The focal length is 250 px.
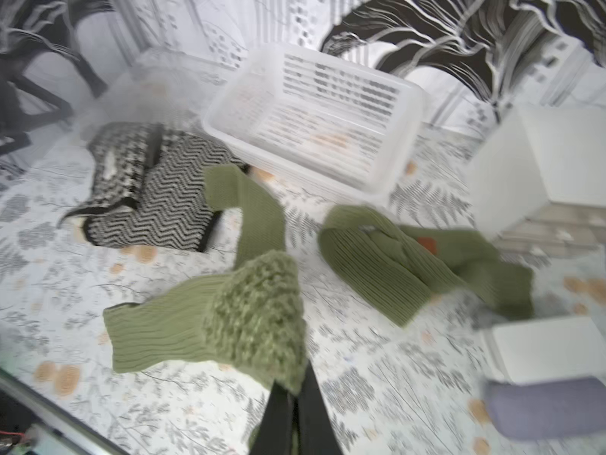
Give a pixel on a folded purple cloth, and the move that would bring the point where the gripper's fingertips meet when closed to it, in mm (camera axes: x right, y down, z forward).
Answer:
(552, 405), offset (321, 162, 242)

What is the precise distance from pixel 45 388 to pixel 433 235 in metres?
0.664

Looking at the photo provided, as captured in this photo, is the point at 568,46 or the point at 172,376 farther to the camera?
the point at 568,46

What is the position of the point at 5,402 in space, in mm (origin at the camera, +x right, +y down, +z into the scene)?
(-432, 236, 353)

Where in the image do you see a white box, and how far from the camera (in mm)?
(547, 346), 352 mm

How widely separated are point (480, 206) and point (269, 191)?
39.4cm

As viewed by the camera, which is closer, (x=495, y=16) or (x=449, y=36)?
(x=495, y=16)

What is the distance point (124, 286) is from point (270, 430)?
1.569 feet

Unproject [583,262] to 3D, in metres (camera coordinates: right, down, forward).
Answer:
(0.485, 0.056, 0.459)

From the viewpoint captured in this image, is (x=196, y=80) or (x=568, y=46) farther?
(x=196, y=80)

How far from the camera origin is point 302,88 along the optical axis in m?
0.591

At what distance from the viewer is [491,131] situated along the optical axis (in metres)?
0.566

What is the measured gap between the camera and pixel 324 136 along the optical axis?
1.870 feet

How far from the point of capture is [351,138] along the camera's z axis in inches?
22.35

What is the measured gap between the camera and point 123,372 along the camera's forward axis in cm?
37.7

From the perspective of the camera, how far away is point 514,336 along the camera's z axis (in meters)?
0.358

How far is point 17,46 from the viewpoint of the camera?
506 mm

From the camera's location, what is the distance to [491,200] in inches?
17.60

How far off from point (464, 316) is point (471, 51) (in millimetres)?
442
